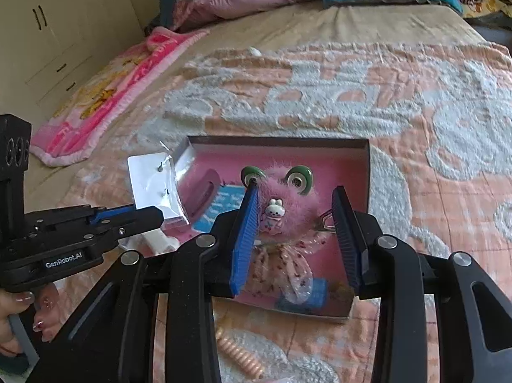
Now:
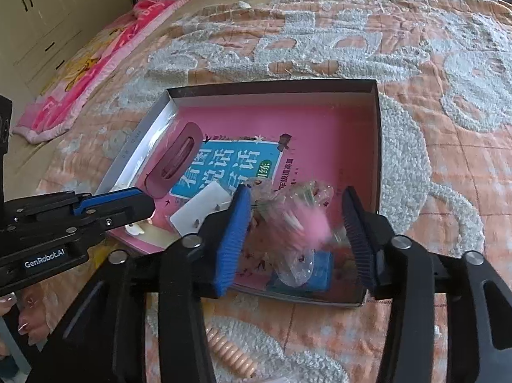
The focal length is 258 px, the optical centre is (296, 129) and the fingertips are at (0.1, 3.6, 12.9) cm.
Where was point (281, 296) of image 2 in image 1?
[286, 311]
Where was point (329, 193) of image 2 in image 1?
[326, 235]
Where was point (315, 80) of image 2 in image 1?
[317, 137]
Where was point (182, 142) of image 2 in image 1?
[204, 186]
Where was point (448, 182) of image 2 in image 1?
[425, 225]
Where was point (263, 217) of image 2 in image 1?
[273, 250]
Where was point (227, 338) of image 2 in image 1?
[241, 346]
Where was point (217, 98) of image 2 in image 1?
[233, 147]
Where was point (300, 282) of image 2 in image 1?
[301, 300]
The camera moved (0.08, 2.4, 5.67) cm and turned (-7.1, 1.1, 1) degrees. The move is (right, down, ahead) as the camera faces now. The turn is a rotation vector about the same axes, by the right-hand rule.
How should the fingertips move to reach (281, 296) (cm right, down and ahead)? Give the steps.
Match in image 1: (286, 311)
Lens distortion: too large to triangulate
Depth ≈ 14.1 cm
Right of the camera ≈ -1.0 cm
Down from the camera ≈ 10.9 cm
From the fingertips = (right, down, depth) − fingertips = (-1.0, 10.9, 14.1) − (0.1, 3.6, 12.9) = (-1.1, 7.3, 1.2) cm
Between the fingers? no
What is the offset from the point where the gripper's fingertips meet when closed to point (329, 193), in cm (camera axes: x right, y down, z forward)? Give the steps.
Match in image 1: (326, 235)
Lens distortion: small
Without the rotation = (326, 235) rotated by (7.1, -1.1, -1) degrees = (321, 199)
Parallax in x = 321 − 329 = -8 px, too small to triangulate
Depth ≈ 20.5 cm
Right of the camera ≈ 2.7 cm
Down from the camera ≈ 5.3 cm
From the fingertips = (right, down, depth) − fingertips = (2.7, 5.3, 20.5) − (0.1, 3.6, 12.9) = (2.6, 1.7, 7.6) cm
Between the fingers? no
